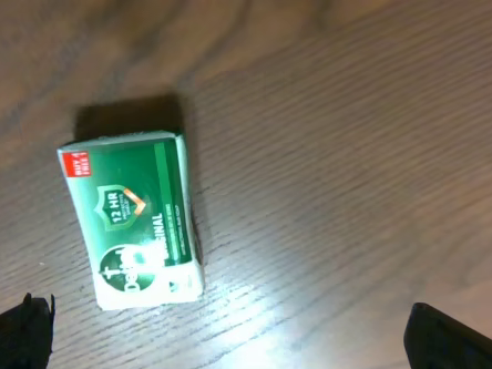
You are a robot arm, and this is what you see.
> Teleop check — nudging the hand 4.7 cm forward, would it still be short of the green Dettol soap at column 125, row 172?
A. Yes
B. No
A
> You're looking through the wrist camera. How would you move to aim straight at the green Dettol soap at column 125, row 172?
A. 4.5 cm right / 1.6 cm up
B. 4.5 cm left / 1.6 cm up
B
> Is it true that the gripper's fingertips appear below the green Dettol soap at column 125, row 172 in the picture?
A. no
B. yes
B
